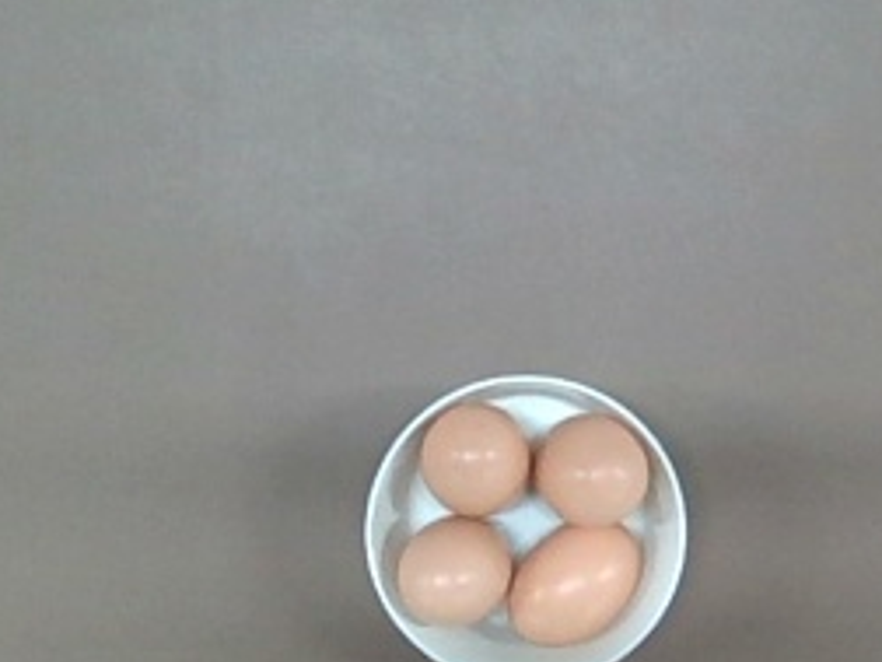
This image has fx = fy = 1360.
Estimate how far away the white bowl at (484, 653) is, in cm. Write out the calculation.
Real span ≈ 12.1 cm
Edge pixels: (365, 532), (684, 532)
Apparent span = 684 - 365 = 319 px
Distance from the camera = focal length · real span / apparent span = 1360 · 12.1 / 319 = 51.6 cm
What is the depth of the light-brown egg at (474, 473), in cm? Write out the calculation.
Real span ≈ 4.1 cm
Edge pixels: (474, 404), (474, 516)
Apparent span = 516 - 404 = 112 px
Distance from the camera = focal length · real span / apparent span = 1360 · 4.1 / 112 = 49.8 cm
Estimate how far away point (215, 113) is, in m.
0.53
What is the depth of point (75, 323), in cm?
53.8
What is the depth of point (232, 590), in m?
0.56
